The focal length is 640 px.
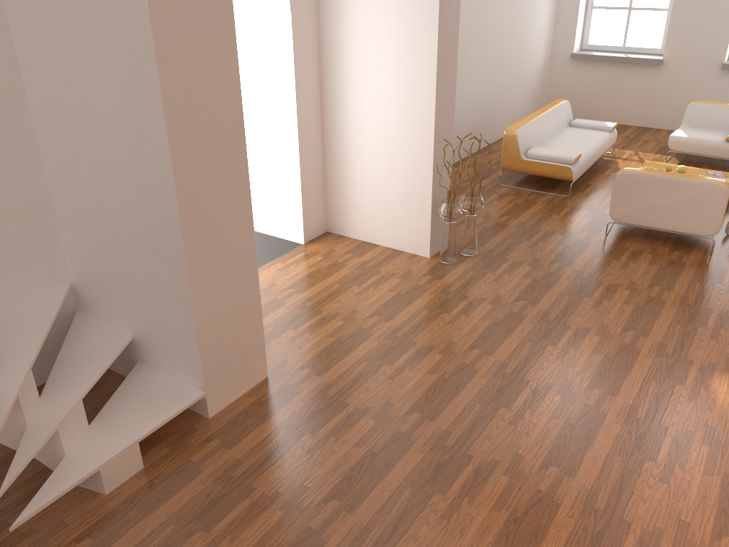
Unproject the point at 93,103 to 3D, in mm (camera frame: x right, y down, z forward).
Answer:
(-1340, -840, 3159)

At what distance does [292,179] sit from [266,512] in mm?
3297

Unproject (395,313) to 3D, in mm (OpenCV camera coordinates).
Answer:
(226, 293, 4720)

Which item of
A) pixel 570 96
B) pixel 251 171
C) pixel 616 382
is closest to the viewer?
pixel 616 382

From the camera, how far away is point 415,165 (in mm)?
5310

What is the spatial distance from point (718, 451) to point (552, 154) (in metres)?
4.19

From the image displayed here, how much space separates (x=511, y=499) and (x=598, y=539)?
42 cm

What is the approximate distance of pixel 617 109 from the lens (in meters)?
9.87

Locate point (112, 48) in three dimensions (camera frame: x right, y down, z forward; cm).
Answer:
(-115, -103, 292)

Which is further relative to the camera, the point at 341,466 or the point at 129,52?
the point at 341,466

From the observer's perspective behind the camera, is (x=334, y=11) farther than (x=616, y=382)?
Yes

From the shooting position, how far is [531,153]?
7.02m

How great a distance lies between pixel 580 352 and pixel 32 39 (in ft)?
12.1

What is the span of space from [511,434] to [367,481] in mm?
861

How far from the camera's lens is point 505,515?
300 centimetres

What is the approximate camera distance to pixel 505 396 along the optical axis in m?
3.82

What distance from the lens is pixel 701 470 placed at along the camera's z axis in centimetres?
325

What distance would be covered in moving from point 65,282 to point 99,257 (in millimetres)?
437

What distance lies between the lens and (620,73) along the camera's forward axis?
9.67 metres

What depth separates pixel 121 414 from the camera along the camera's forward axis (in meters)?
3.41

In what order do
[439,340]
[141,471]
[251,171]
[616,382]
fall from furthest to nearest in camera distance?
[251,171]
[439,340]
[616,382]
[141,471]

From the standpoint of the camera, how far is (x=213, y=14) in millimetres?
2987

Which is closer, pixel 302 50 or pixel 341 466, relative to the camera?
pixel 341 466
